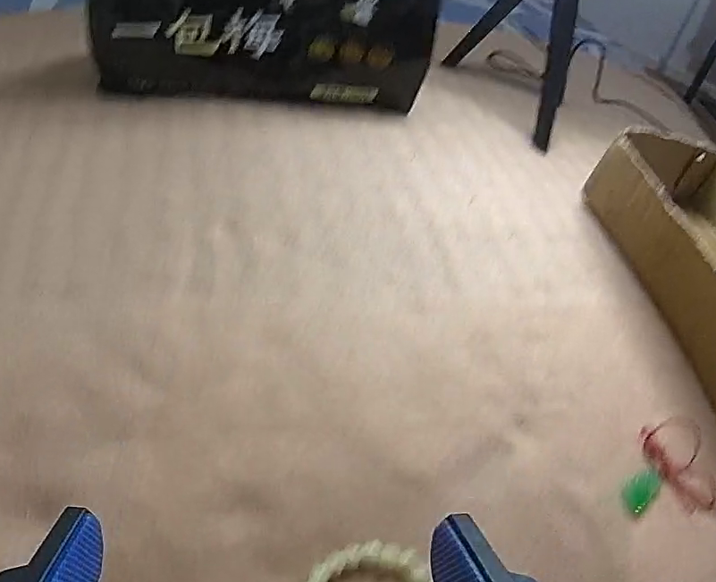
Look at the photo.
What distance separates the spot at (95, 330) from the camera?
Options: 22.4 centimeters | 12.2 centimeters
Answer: 22.4 centimeters
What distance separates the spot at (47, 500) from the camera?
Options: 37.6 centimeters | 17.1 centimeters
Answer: 17.1 centimeters
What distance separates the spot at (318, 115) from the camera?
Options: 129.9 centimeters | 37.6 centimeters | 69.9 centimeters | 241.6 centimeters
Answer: 37.6 centimeters
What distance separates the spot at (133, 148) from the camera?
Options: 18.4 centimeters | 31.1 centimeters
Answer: 31.1 centimeters
